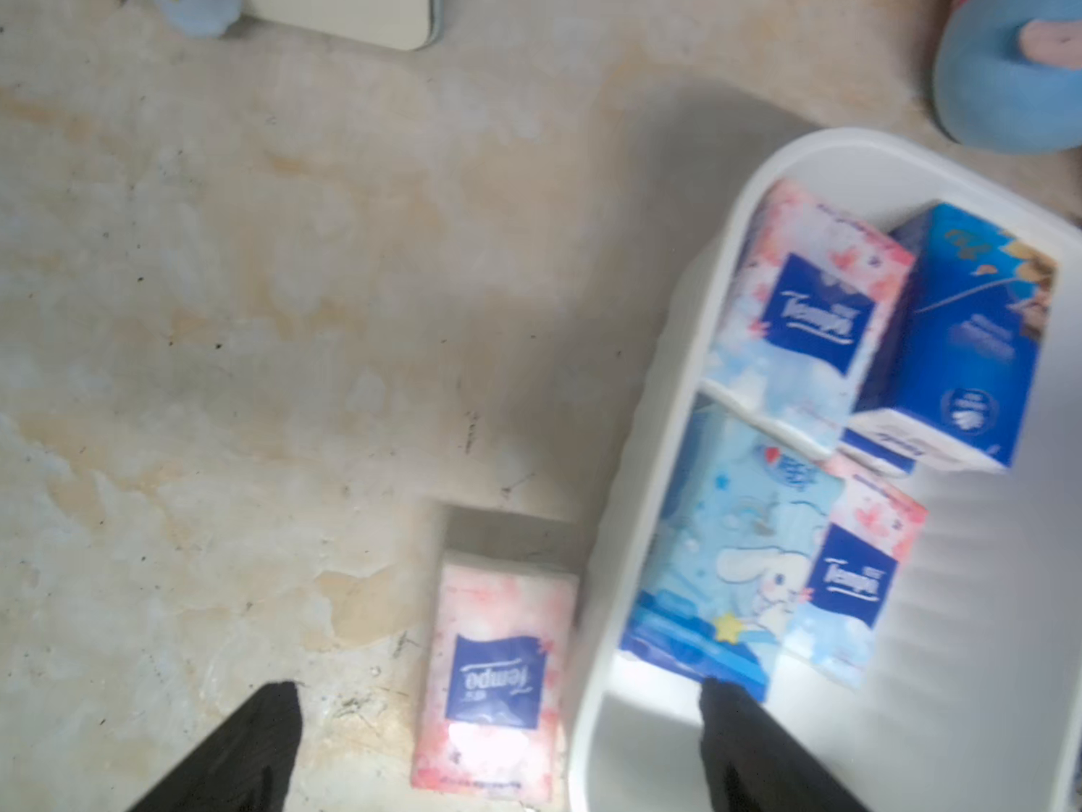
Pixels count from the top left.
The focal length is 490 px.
**Does nudging the blue pack at pixel column 745, row 511 on its right side, as the camera sees it, move it closer or farther, relative to the pink Tempo pack at pixel column 489, row 716? Answer in JSON.**
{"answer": "closer"}

**If I want a cropped picture showing the blue pack at pixel column 745, row 511 without the pink Tempo pack at pixel column 489, row 716, should I cut from the left or right side? Answer in JSON.**
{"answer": "left"}

**Cutting away the image from the bottom up, is the pink Tempo pack at pixel column 489, row 716 gone before the blue pack at pixel column 745, row 511? Answer in JSON.**
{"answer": "yes"}

